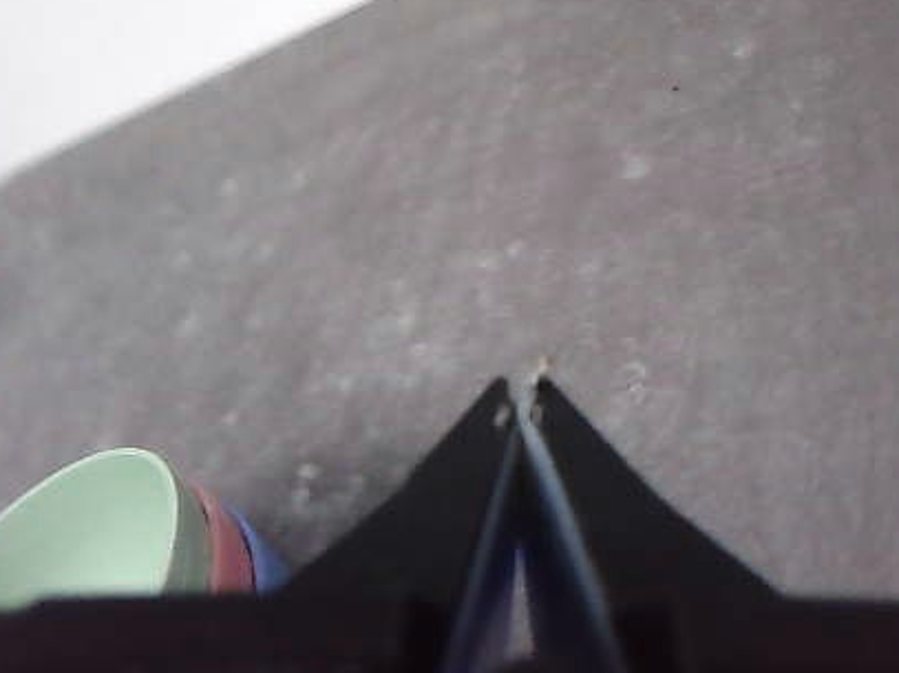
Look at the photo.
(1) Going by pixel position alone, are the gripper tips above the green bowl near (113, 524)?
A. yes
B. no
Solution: A.
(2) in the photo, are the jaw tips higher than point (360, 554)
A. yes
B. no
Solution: A.
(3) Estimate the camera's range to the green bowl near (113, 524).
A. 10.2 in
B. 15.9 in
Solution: B.
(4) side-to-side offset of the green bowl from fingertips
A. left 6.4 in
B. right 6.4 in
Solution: A.
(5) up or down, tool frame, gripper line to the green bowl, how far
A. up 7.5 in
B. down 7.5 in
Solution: B.
